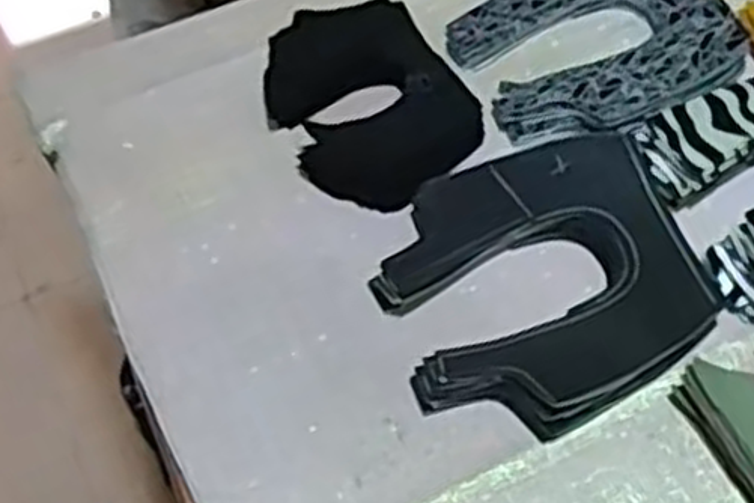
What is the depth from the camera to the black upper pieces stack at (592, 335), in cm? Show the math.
Opposite edges: (410, 382), (680, 229)
True size across the view ≈ 19.5 cm
Size in the image = √((680 - 410)² + (382 - 229)²) = 310 px
Focal length ≈ 1070 px
Distance from the camera = focal length · true size / size in the image = 1070 · 19.5 / 310 = 67.3 cm
